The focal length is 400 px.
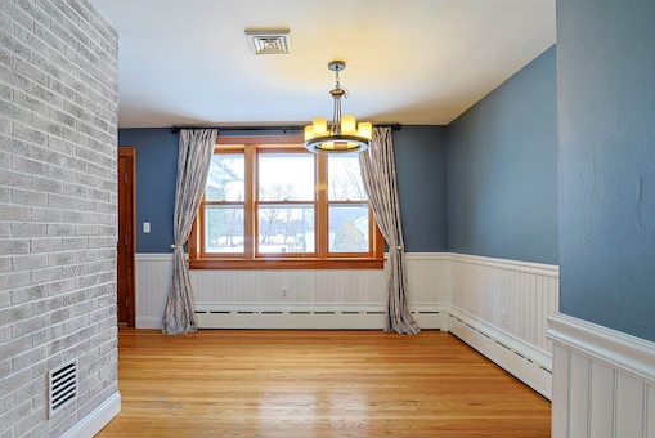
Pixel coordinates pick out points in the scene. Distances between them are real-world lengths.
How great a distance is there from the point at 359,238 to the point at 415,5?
293 centimetres

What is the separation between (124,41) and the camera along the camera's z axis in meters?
2.55

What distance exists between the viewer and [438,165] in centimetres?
486

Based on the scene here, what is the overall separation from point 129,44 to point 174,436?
8.14ft

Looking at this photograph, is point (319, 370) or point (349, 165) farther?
point (349, 165)

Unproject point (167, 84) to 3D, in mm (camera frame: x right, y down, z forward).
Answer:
(-1370, -1146, 3309)

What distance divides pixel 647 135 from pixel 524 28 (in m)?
1.93

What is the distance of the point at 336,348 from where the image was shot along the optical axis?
389 centimetres

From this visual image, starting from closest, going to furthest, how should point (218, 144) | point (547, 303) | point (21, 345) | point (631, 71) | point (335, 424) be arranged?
point (631, 71)
point (21, 345)
point (335, 424)
point (547, 303)
point (218, 144)

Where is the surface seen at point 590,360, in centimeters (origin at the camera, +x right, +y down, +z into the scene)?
(74, 40, 118)

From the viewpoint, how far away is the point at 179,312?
4411 mm

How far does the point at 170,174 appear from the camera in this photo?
15.2ft

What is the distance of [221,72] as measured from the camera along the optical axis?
10.2 ft

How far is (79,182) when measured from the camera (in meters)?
2.00

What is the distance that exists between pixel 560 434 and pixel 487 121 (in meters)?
3.09

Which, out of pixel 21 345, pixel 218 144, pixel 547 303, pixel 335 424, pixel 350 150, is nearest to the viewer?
pixel 21 345

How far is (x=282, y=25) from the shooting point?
2.44m

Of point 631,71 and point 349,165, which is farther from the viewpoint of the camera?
point 349,165

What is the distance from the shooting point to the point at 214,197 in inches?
187

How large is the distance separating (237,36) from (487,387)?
119 inches

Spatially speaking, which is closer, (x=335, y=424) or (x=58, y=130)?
(x=58, y=130)

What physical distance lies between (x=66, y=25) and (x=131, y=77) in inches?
49.9

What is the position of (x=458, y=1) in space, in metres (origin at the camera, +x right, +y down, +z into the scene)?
(0.71, -1.18, 2.27)
